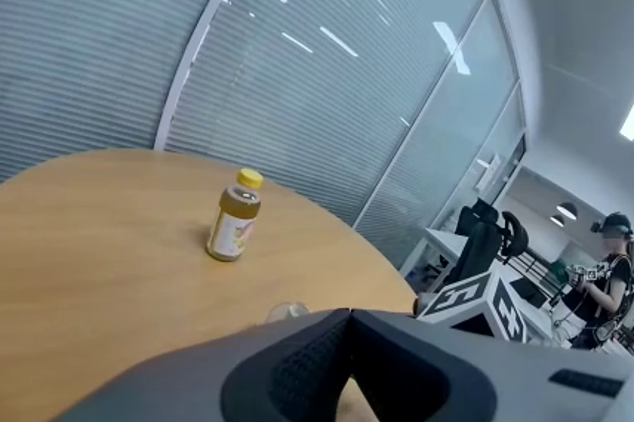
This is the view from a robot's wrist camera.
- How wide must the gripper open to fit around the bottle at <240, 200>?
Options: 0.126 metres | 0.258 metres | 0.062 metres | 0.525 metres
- 0.062 metres
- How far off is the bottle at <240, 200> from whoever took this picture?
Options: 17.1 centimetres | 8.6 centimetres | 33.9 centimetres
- 33.9 centimetres
